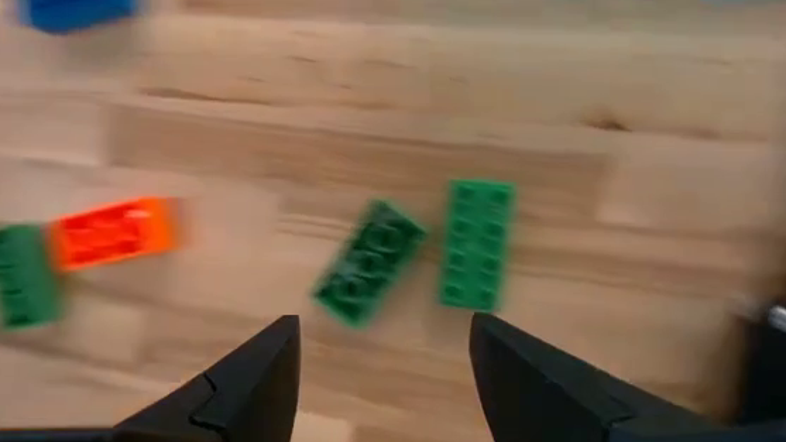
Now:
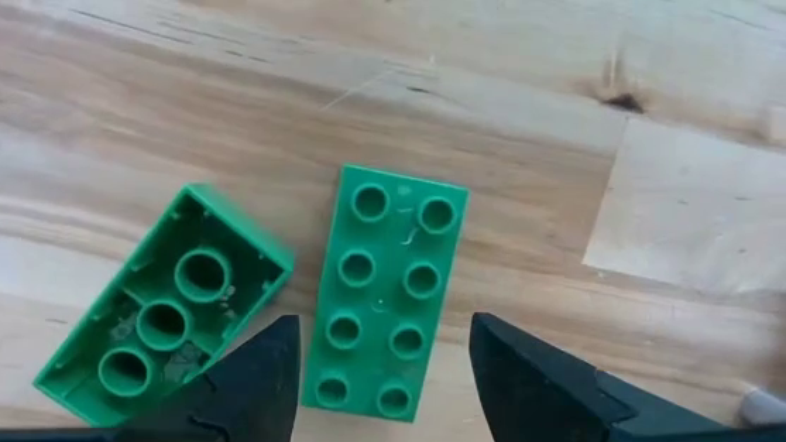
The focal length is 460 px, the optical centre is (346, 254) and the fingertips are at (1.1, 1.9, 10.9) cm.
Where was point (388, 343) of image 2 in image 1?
[480, 265]
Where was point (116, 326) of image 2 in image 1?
[343, 270]
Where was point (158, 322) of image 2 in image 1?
[365, 264]
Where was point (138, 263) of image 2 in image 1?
[351, 239]
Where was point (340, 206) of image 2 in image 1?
[451, 198]
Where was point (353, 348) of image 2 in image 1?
[463, 269]
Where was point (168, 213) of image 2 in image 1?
[362, 214]
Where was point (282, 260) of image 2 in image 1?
[425, 228]
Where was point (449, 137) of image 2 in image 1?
[506, 158]
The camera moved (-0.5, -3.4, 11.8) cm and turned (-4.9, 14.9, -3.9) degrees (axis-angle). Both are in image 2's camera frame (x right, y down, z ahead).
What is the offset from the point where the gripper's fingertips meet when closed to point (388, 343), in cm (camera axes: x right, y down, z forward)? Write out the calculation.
Match in image 1: (480, 265)
Lens distortion: small
Corrected for the turn = (480, 265) rotated by (4.9, -14.9, 3.9) degrees = (357, 231)
Shift in y = 231 - 343 = -112 px
Pixels from centre = 231 - 254 = -23 px
Depth = (focal length * move down - pixels from centre * move ahead) / shift = (460 * (-3.4) - (-23) * 11.8) / (-112) = (-1564 - (-271.4)) / (-112) = -1292.6 / (-112) = 11.5 cm
Right of the camera = (x - centre x) * depth / focal length = (388 - 346) * 11.5 / 460 = 1.1 cm
Down from the camera = (y - centre y) * depth / focal length = (343 - 254) * 11.5 / 460 = 2.2 cm
From the fingertips = (right, down, depth) - fingertips = (1.1, 2.2, 11.5) - (1.1, 1.9, 10.9) = (0.0, 0.3, 0.6) cm
Would closing now pinch that exact spot? yes
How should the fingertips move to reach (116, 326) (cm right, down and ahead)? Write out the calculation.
Match in image 1: (343, 270)
Lens distortion: small
Corrected for the turn = (343, 270) rotated by (4.9, -14.9, 3.9) degrees = (221, 226)
Shift in x = 221 - 116 = 105 px
Pixels from centre = 221 - 346 = -125 px
Depth = (focal length * move right - pixels from centre * move ahead) / shift = (460 * (-0.5) - (-125) * 11.8) / 105 = (-230 - (-1475)) / 105 = 1245 / 105 = 11.9 cm
Right of the camera = (x - centre x) * depth / focal length = (116 - 346) * 11.9 / 460 = -6.0 cm
Down from the camera = (y - centre y) * depth / focal length = (326 - 254) * 11.9 / 460 = 1.9 cm
From the fingertips = (right, down, depth) - fingertips = (-6.0, 1.9, 11.9) - (1.1, 1.9, 10.9) = (-7.1, 0.0, 1.0) cm
Would closing now pinch that exact spot? no
